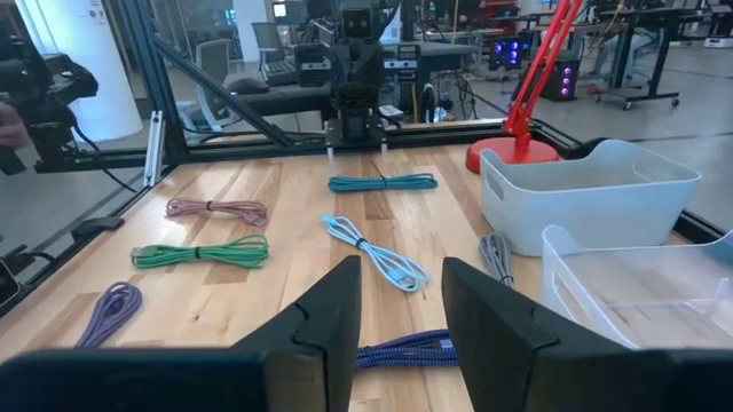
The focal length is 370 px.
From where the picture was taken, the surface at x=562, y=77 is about 452 cm away.
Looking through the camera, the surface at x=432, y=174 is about 59 cm away.
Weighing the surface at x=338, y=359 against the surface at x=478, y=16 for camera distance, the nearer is the surface at x=338, y=359.
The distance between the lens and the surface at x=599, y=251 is 39 cm.
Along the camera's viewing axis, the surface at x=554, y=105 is 463 cm out.
